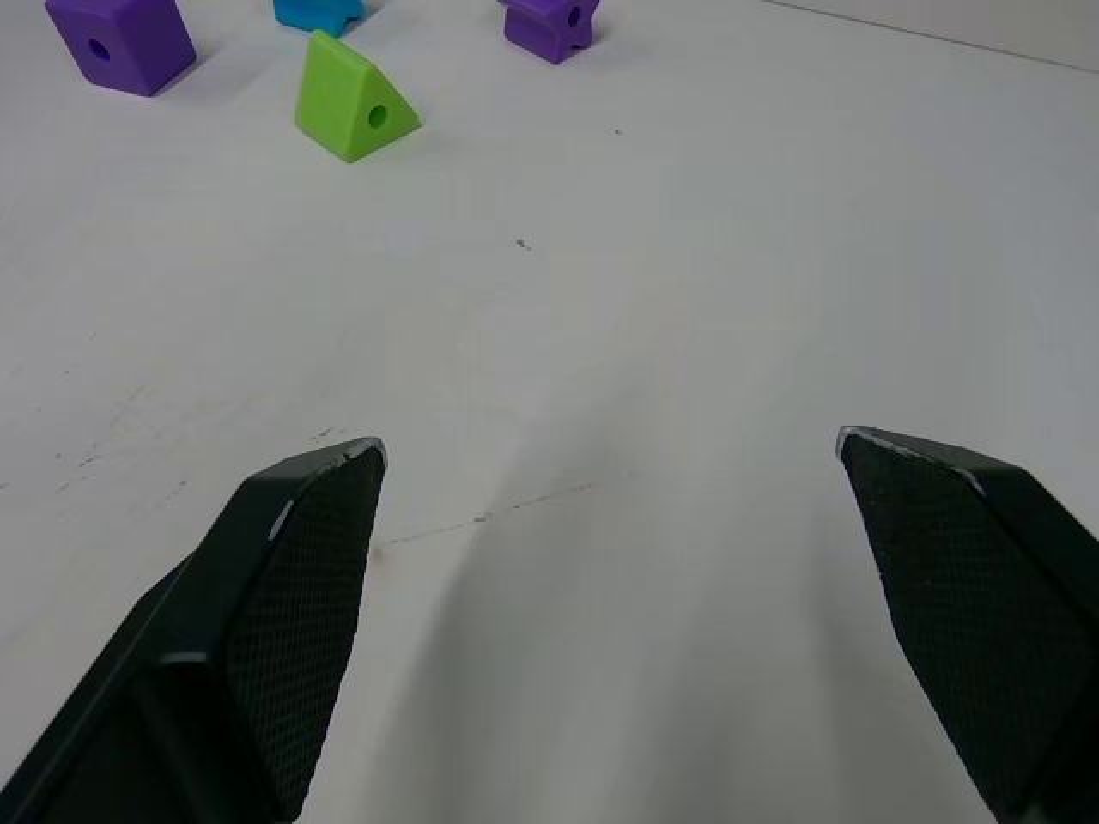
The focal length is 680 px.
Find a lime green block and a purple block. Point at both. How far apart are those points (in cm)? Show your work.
Lime green block: at (352, 110), depth ≈ 20.8 cm
Purple block: at (546, 26), depth ≈ 25.2 cm
Offset across the image ≈ 7.9 cm
Depth offset = 25.2 - 20.8 = 4.4 cm
Distance = √(offset across the image² + depth offset²) = √(7.9² + 4.4²) = 9.0 cm
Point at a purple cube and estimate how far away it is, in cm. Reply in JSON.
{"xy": [127, 43], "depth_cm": 22.3}
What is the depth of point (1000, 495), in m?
0.07
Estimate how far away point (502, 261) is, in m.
0.20
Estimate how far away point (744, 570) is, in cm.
13.9
